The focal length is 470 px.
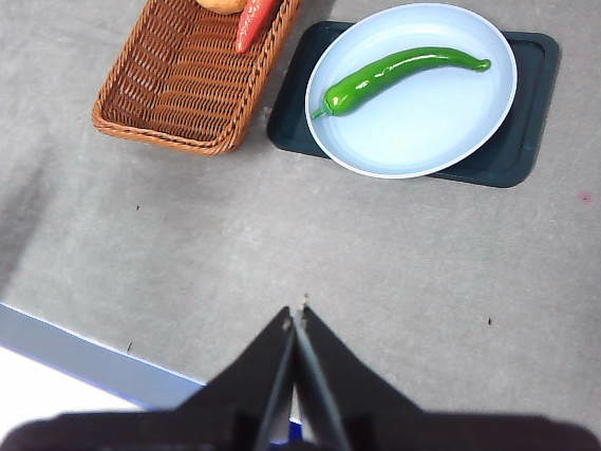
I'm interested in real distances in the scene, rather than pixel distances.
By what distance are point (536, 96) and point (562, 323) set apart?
20.6 centimetres

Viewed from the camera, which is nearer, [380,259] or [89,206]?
[380,259]

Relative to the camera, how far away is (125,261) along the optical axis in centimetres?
52.7

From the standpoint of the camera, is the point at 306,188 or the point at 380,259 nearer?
the point at 380,259

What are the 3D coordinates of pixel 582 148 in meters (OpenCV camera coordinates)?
(0.244, -0.067, 0.417)

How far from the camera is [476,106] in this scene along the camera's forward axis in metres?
0.452

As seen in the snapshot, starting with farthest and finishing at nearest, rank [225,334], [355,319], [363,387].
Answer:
[225,334]
[355,319]
[363,387]

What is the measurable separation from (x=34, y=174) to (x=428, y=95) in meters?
0.496

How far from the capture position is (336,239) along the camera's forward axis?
45.9cm

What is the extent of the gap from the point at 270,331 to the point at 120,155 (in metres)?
0.527

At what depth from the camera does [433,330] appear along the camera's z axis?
1.328 feet

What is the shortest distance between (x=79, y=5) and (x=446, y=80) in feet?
1.825

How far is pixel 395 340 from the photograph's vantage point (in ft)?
1.349

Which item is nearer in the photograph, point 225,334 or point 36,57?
point 225,334

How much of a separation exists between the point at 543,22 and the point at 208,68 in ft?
1.179

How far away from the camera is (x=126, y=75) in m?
0.547

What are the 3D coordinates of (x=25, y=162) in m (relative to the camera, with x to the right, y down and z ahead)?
(-0.363, -0.084, 0.630)

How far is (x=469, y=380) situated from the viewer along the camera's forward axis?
1.257 ft

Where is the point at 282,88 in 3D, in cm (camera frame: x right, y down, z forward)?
(-2.0, -15.3, 53.2)

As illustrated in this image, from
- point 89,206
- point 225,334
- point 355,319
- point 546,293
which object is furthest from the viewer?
point 89,206

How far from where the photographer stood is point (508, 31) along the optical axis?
47.7cm

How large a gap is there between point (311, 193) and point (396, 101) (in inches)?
4.97

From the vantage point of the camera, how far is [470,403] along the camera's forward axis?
1.238ft
